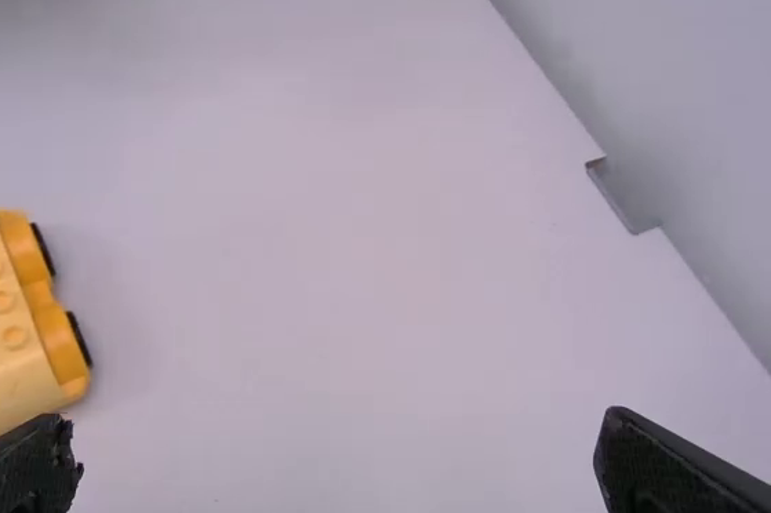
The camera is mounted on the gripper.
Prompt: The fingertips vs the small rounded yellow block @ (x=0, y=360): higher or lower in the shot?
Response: lower

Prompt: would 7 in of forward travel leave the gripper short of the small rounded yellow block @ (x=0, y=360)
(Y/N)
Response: N

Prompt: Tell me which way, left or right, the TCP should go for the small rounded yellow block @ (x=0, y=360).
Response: left

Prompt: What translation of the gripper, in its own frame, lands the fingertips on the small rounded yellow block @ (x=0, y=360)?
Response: left: 4.9 in, down: 2.1 in and forward: 3.6 in

